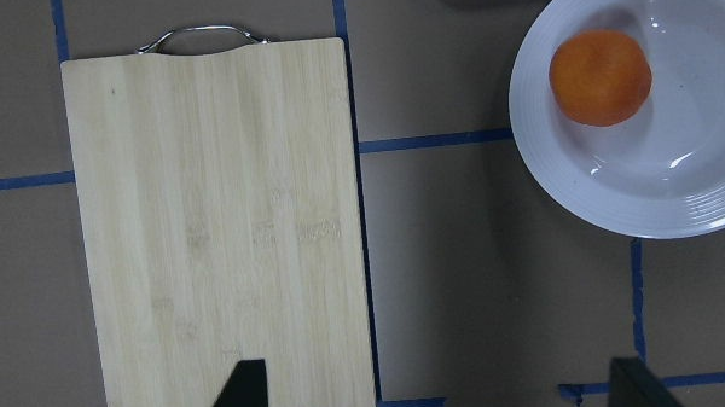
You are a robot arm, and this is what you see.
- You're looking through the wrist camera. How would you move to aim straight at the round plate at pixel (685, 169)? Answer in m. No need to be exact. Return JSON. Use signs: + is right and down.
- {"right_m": 0.24, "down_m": -0.02}
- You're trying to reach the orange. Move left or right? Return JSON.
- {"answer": "right"}
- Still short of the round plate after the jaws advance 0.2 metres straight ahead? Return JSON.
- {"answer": true}
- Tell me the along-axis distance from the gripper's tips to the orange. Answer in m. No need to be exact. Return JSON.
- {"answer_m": 0.27}
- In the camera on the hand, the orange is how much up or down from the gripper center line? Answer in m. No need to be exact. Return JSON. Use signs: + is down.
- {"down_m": -0.11}
